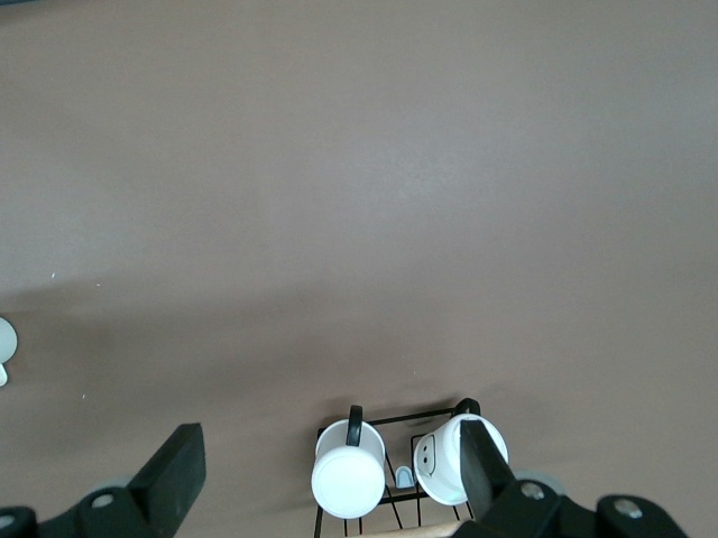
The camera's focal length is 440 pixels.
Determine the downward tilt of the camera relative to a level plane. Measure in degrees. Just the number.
83

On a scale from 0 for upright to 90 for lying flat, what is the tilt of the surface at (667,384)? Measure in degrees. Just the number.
90

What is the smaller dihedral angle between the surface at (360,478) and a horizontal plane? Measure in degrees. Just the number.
4

